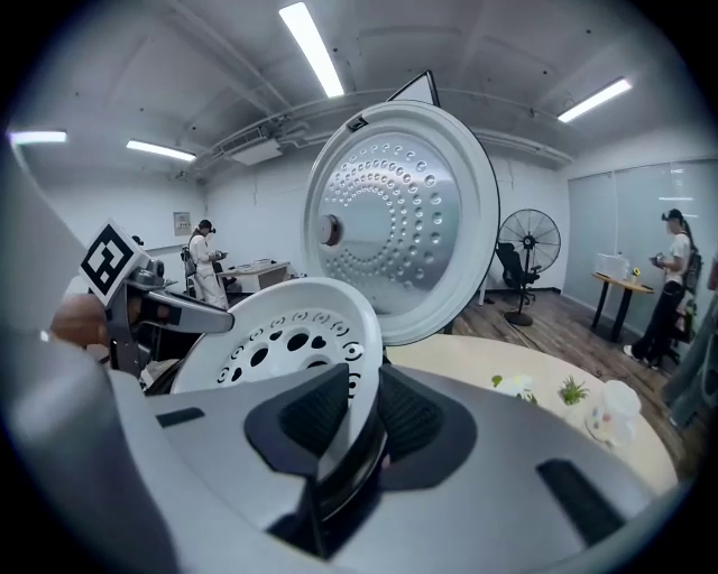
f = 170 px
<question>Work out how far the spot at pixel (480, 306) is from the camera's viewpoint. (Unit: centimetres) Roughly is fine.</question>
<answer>231</answer>
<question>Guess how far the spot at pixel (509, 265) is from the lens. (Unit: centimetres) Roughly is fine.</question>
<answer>223</answer>
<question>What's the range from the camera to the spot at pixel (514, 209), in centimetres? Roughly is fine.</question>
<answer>233</answer>
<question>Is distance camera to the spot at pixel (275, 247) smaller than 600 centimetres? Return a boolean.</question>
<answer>True</answer>
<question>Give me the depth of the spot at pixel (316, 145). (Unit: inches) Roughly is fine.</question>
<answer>99</answer>
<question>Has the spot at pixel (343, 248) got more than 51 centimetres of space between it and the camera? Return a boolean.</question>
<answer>False</answer>
